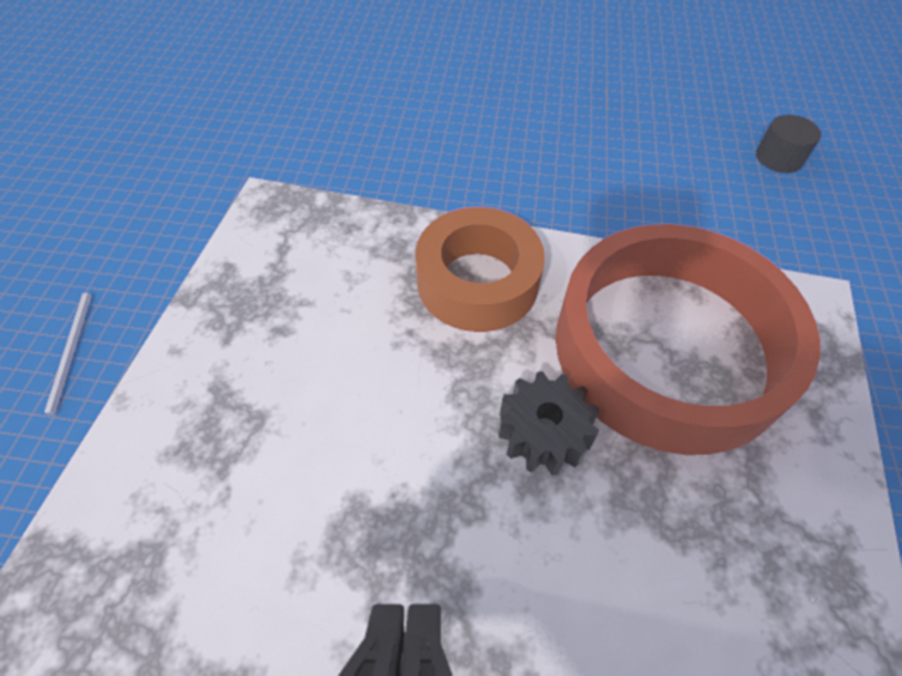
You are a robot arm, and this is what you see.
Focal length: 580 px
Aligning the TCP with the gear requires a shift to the right.
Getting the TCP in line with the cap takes eighteen centimetres to the right and seventeen centimetres up.
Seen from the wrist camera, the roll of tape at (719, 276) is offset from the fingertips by twelve centimetres to the right.
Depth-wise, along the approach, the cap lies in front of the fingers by thirteen centimetres.
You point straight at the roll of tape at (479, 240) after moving three centimetres to the right and eleven centimetres up.
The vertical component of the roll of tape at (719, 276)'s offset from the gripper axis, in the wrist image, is ten centimetres up.
